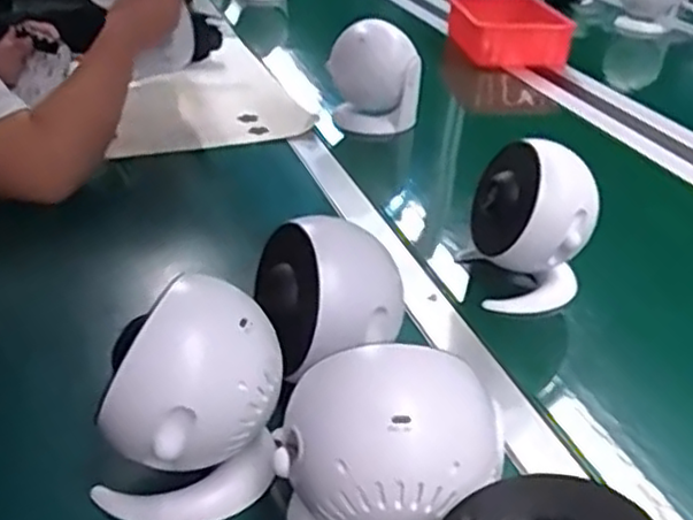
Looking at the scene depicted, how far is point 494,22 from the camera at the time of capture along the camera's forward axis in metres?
1.336

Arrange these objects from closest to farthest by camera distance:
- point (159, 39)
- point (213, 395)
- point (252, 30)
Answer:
1. point (213, 395)
2. point (159, 39)
3. point (252, 30)

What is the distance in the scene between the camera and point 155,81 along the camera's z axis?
100.4 cm

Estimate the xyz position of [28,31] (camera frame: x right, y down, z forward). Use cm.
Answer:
(-41.1, -29.4, 101.2)

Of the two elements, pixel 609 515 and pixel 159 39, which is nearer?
pixel 609 515

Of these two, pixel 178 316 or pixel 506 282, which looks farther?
pixel 506 282

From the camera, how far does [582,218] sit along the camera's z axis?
0.660 metres

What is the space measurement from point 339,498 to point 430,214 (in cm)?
144.8

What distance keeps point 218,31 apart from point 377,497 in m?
1.062

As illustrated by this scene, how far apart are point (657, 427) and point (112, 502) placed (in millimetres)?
1353

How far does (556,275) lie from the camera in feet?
2.344

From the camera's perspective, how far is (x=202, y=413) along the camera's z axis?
0.425 meters

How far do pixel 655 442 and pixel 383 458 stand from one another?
1357mm

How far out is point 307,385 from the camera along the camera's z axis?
419 mm

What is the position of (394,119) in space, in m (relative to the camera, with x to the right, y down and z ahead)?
(0.065, -0.189, 1.048)

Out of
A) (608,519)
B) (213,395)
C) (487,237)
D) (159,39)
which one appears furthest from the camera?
(159,39)

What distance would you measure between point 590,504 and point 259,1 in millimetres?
1576

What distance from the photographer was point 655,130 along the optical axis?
4.550 feet

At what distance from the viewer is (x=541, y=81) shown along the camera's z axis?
1390 mm

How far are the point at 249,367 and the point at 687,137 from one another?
1167 millimetres

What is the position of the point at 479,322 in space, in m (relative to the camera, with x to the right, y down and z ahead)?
(0.135, 0.064, 0.787)

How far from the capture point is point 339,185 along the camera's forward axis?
3.596ft

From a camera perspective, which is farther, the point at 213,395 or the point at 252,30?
the point at 252,30
